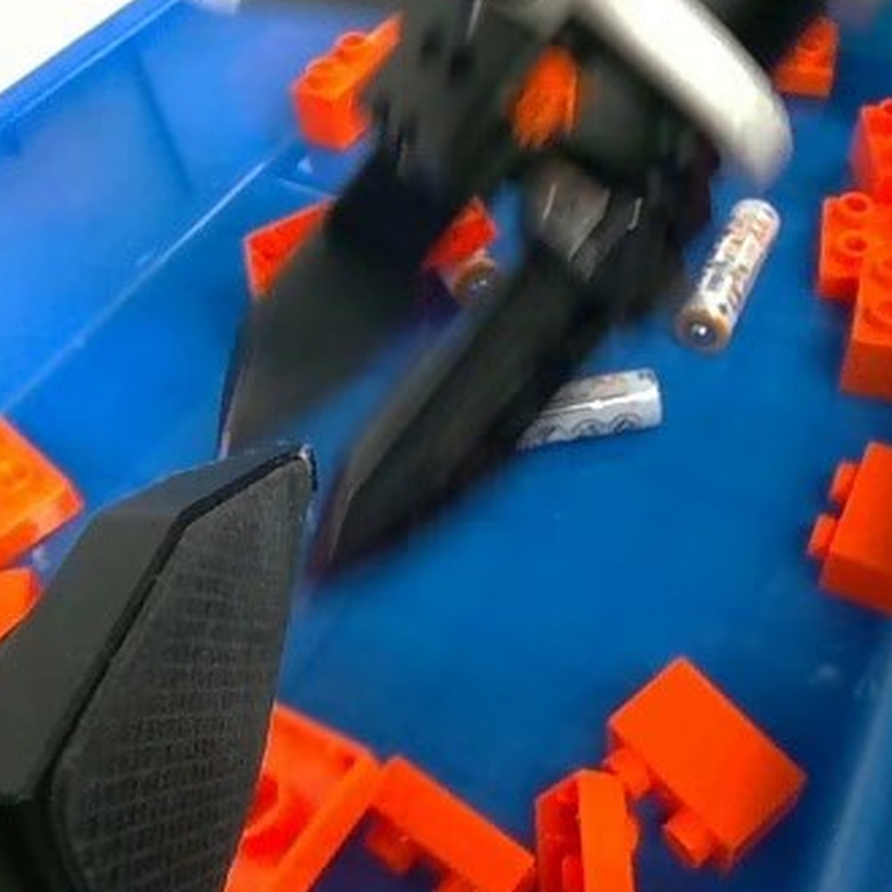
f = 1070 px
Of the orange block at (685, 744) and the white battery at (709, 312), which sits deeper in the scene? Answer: The white battery
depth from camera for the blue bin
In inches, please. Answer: 10.0 inches
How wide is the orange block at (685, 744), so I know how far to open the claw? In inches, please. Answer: 0.8 inches
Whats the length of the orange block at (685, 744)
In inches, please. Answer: 1.2 inches
